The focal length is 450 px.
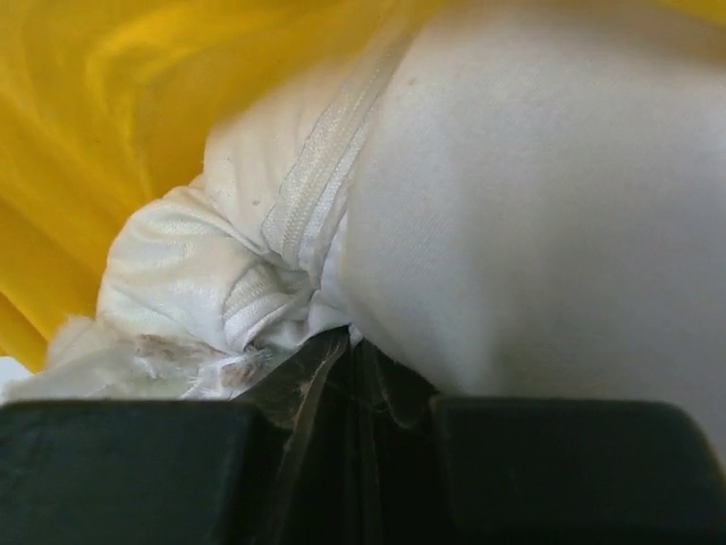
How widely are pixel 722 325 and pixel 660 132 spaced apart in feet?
0.144

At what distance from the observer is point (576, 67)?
0.101 m

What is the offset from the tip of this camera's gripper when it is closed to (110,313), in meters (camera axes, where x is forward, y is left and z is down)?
(0.004, 0.084, -0.003)

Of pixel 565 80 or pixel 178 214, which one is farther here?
pixel 178 214

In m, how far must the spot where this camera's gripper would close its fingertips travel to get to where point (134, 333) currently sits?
0.074

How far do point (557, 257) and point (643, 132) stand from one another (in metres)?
0.034

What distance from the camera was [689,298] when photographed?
9.5 centimetres

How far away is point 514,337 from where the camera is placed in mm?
112

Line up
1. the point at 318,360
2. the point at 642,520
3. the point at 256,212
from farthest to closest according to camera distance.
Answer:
1. the point at 256,212
2. the point at 318,360
3. the point at 642,520

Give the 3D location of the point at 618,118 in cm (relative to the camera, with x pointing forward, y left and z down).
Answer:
(10.1, -5.9, -3.5)

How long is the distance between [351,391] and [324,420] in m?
0.026

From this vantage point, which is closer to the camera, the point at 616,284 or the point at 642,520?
the point at 642,520

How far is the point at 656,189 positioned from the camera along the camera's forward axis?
0.329ft

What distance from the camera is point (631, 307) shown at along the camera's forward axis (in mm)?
101

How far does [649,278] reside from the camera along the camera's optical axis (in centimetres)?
10.0

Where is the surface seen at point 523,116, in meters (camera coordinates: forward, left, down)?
(0.103, -0.038, -0.036)

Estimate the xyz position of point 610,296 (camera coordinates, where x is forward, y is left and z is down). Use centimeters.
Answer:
(10.3, -5.9, 0.7)

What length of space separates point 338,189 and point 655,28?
83 mm

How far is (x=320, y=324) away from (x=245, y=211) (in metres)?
0.040

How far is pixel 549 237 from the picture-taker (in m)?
0.108

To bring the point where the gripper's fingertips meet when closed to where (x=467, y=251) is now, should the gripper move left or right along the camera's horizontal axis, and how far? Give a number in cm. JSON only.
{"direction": "right", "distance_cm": 3.0}

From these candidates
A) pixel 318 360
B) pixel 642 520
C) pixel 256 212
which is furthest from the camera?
pixel 256 212

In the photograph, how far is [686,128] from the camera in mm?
98

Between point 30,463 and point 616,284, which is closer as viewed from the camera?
point 30,463

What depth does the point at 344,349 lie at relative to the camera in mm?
107

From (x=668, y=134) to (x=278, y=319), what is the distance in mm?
112
